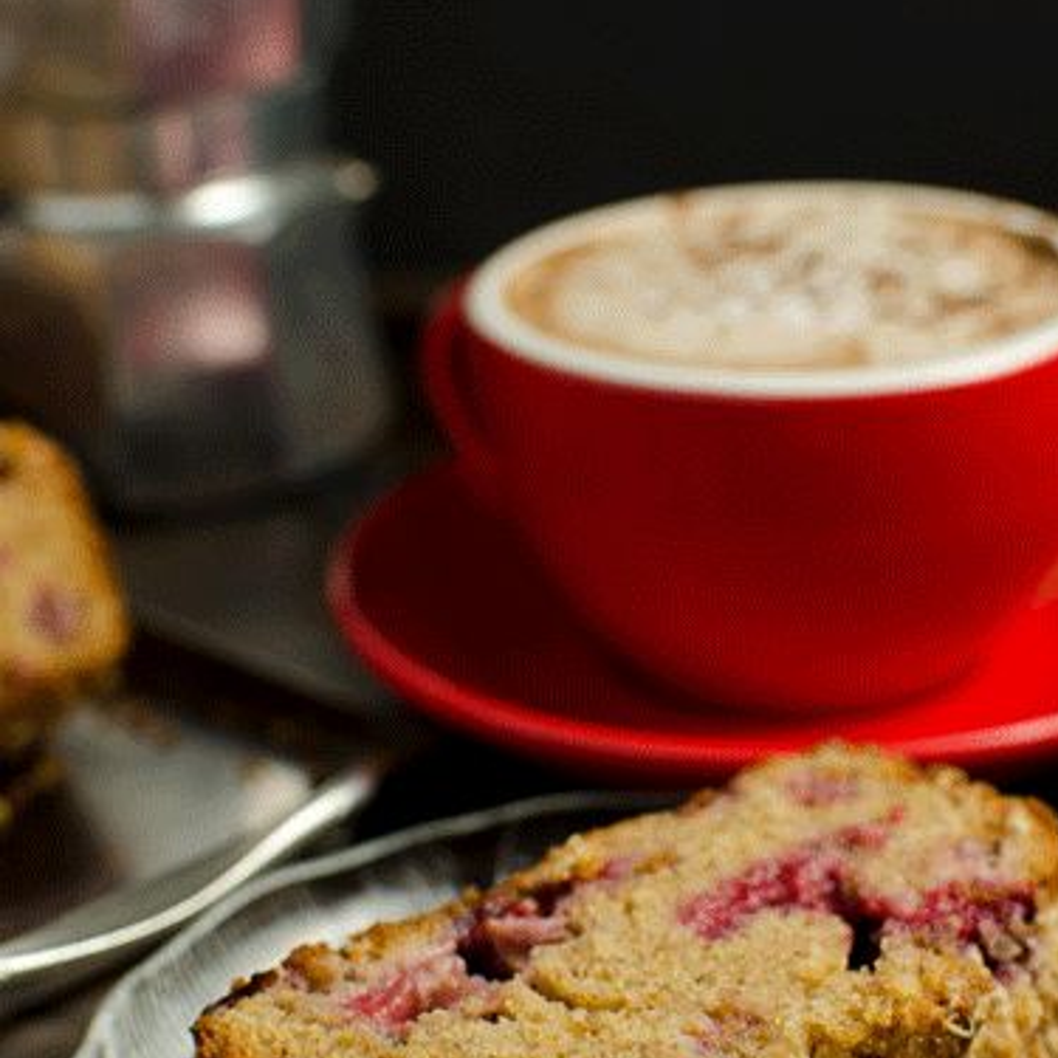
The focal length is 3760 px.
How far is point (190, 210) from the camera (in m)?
0.709
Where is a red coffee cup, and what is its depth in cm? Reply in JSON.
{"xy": [785, 481], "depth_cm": 57.7}
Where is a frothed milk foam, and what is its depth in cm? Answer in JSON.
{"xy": [791, 283], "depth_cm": 60.2}
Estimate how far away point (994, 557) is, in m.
0.591
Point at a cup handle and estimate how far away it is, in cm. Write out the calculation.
Position in the image: (458, 399)
Edges: (438, 306), (489, 509)
Size in pixels = sqrt((489 - 438)**2 + (509 - 306)**2) = 209 px
Real size ~ 3.5 cm
Depth = focal length * real size / size in pixels = 3760 * 3.5 / 209 = 63.0 cm
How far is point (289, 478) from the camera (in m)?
0.731
